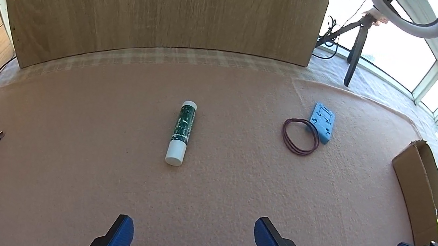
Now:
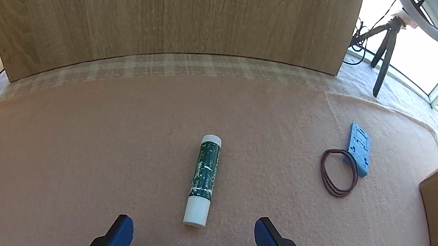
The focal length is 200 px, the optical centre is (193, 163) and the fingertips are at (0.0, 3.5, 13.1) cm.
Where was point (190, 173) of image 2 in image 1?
[172, 128]
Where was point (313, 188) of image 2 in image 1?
[275, 146]
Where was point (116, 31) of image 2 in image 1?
[118, 28]
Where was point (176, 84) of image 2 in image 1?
[164, 69]
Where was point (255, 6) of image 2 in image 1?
[231, 8]
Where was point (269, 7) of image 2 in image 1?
[243, 9]
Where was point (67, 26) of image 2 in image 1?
[77, 22]
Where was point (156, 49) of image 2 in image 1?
[149, 43]
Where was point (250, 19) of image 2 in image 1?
[227, 19]
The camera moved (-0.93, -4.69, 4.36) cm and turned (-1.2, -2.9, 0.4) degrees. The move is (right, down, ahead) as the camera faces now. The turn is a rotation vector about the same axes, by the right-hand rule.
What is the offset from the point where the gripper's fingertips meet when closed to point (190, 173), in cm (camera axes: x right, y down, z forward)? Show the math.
Same point in image 1: (172, 128)
Lens distortion: small
With the camera's turn undone = (172, 128) rotated by (1.2, 2.9, -0.4) degrees = (182, 124)
Shift in y = 124 - 173 = -49 px
Pixels from centre = 124 - 163 = -39 px
Depth = (focal length * move down - pixels from centre * move ahead) / shift = (200 * (-4.69) - (-39) * 4.36) / (-49) = (-938 - (-170.04)) / (-49) = -767.96 / (-49) = 15.7 cm
Right of the camera = (x - centre x) * depth / focal length = (190 - 193) * 15.7 / 200 = -0.2 cm
Down from the camera = (y - centre y) * depth / focal length = (173 - 163) * 15.7 / 200 = 0.8 cm
From the fingertips = (right, down, depth) - fingertips = (-0.2, 0.8, 15.7) - (0.0, 3.5, 13.1) = (-0.2, -2.7, 2.6) cm
Between the fingers? no
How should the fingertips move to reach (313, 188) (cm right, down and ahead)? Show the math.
Same point in image 1: (275, 146)
Lens distortion: too large to triangulate
Estimated depth ~ 15.7 cm
Right of the camera ~ 10.8 cm
Down from the camera ~ 2.3 cm
From the fingertips = (right, down, depth) - fingertips = (10.8, 2.3, 15.7) - (0.0, 3.5, 13.1) = (10.8, -1.2, 2.6) cm
Between the fingers? no
